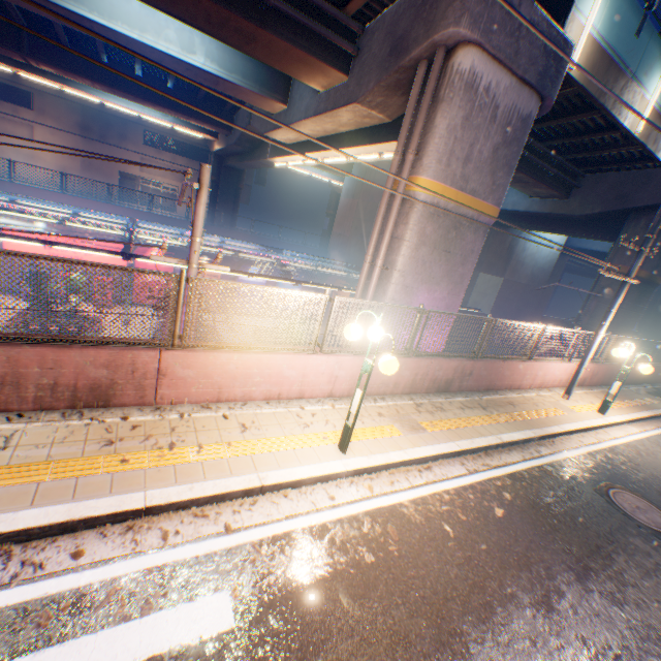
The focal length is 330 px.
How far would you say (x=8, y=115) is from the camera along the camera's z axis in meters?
32.8

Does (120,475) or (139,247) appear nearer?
(120,475)

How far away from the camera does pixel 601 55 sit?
10.1 meters

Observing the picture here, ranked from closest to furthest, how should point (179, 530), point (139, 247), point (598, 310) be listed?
point (179, 530)
point (598, 310)
point (139, 247)

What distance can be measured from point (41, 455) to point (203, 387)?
2195 millimetres

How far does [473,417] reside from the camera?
8.02 metres

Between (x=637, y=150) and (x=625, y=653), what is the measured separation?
56.3 ft

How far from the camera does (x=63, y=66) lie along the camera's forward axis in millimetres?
18703

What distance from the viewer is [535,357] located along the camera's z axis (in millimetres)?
11266

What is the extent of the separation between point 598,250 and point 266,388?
32.7 metres

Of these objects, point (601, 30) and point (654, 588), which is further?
point (601, 30)

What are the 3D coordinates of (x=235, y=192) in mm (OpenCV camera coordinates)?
(-9874, -14406, 34531)

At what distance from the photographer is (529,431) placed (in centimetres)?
810

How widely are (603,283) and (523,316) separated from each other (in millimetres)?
13461

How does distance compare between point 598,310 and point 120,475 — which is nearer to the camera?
point 120,475

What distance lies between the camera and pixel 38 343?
4.30 metres

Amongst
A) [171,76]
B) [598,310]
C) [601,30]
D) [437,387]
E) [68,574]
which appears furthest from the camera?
[171,76]

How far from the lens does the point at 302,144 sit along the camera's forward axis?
16562 mm

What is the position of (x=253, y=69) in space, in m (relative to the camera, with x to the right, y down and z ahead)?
(-3.16, -10.70, 13.56)

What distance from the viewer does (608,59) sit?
10.3 m

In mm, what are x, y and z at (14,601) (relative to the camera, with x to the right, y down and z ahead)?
(-2722, 2339, 2852)

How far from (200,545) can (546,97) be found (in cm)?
1214

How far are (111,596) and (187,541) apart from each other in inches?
30.8
